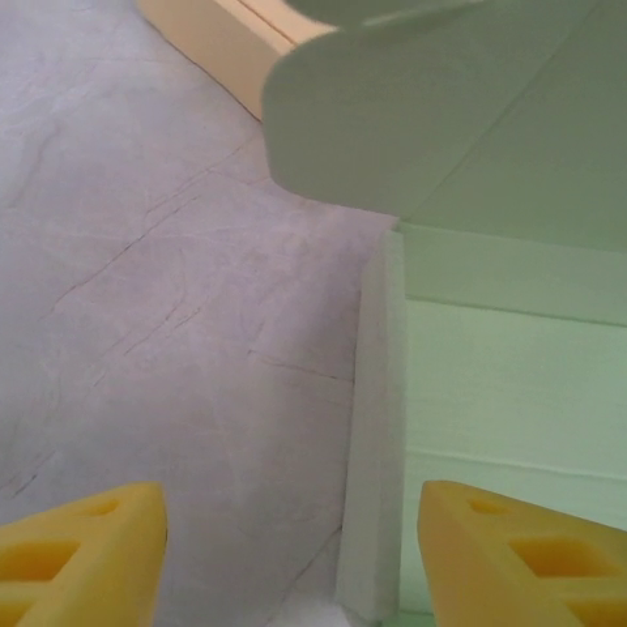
Compute the x-y correction (end-effector frame, no approach) needed to point the gripper at the box at (532, 136). Use centimeters.
=> 4.6 centimeters right, then 6.0 centimeters up
